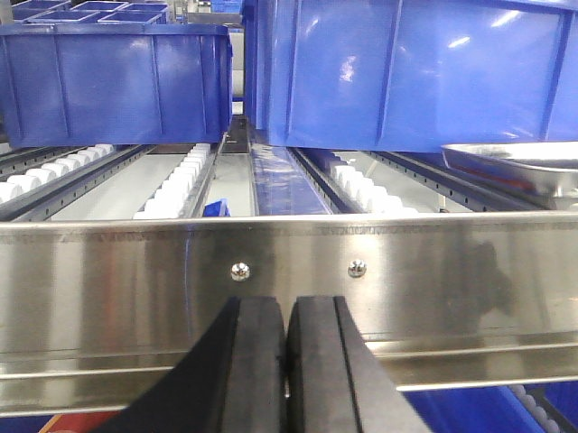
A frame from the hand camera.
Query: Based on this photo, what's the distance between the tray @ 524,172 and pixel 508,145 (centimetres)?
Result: 14.6 cm
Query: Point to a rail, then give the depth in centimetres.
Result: 136,271, 20.7 cm
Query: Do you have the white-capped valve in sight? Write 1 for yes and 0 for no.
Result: 0
